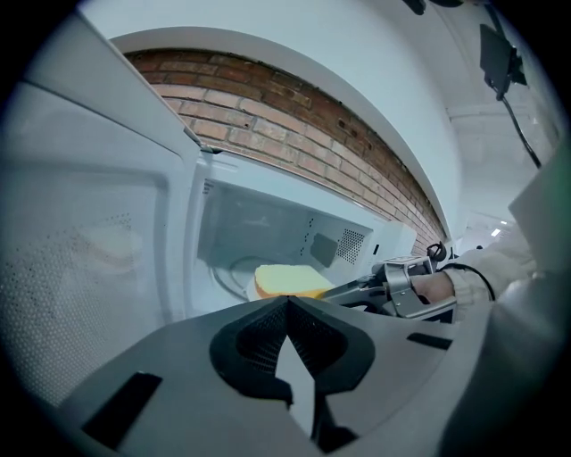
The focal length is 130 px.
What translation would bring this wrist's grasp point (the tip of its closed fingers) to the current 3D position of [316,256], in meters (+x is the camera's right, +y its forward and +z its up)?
(0.080, 0.274, -0.024)

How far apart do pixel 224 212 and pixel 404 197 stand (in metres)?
1.070

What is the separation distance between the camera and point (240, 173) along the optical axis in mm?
133

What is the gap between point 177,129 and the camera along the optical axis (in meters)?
0.060

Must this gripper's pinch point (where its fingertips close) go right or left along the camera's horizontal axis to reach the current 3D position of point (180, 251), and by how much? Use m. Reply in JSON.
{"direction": "left", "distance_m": 0.116}

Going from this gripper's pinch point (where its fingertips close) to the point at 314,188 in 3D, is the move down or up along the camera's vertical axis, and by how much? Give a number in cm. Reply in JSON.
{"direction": "up", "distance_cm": 10.6}

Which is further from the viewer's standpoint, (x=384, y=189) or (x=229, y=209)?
(x=384, y=189)

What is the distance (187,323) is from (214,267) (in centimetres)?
23.7

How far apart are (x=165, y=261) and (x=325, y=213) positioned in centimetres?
19.7

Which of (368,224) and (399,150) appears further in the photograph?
(399,150)

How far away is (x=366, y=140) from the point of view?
0.521m

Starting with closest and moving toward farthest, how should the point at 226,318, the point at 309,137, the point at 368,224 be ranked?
the point at 226,318 → the point at 368,224 → the point at 309,137

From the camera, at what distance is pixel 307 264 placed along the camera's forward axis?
1.365 ft

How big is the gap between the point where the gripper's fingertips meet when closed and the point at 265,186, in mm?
112

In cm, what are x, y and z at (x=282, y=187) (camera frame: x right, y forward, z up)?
(-0.4, 15.2, 4.9)

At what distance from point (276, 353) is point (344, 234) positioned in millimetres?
273

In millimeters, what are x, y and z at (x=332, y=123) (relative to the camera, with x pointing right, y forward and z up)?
(187, 447, 432)

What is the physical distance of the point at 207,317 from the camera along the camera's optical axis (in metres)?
0.067

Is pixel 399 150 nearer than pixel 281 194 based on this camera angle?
No

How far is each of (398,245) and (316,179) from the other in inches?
14.28

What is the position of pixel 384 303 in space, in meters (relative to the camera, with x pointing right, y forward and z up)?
(0.130, 0.141, -0.096)

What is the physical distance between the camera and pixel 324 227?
1.234 ft

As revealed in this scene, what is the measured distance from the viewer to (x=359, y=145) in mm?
516

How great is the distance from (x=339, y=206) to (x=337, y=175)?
1.326ft

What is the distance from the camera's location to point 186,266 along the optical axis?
139 millimetres

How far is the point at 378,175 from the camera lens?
23.56 inches

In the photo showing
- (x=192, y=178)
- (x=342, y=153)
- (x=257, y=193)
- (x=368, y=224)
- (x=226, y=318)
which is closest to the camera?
(x=226, y=318)
